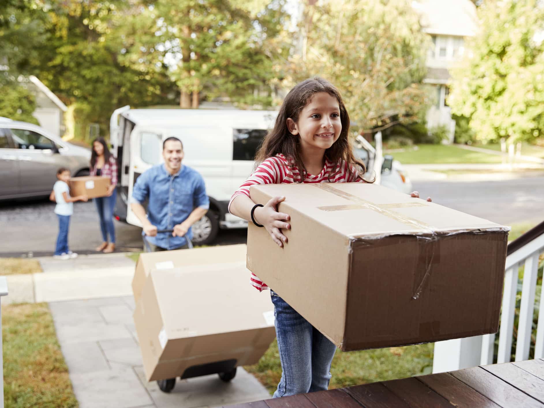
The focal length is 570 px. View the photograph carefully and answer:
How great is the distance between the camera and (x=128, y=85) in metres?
22.7

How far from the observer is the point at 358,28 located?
1096 centimetres

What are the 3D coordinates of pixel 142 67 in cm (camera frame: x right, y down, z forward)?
(-502, -530, 2190)

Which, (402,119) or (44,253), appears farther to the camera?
(402,119)

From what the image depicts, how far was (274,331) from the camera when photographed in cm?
329

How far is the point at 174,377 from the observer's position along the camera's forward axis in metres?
3.54

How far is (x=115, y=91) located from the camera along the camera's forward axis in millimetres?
23291

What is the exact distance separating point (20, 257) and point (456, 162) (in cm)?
1930

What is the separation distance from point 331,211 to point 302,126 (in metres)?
0.60

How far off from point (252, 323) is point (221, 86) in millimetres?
16431

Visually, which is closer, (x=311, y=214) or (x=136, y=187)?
(x=311, y=214)

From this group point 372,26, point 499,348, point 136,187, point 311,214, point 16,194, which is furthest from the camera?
point 372,26

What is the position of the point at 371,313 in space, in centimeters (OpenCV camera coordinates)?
(27, 29, 151)

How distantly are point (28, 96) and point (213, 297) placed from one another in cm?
1841

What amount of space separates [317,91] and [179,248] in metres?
2.87

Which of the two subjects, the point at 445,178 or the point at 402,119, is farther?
the point at 445,178

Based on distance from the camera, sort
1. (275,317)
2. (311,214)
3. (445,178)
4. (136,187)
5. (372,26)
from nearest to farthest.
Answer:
(311,214)
(275,317)
(136,187)
(372,26)
(445,178)

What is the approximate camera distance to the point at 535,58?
18742 mm

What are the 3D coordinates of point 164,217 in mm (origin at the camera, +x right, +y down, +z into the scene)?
(-930, 116, 4867)

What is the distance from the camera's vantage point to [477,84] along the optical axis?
752 inches

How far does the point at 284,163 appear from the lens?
2214 mm

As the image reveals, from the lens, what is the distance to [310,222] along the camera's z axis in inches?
64.0

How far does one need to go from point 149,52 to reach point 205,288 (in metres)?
18.3
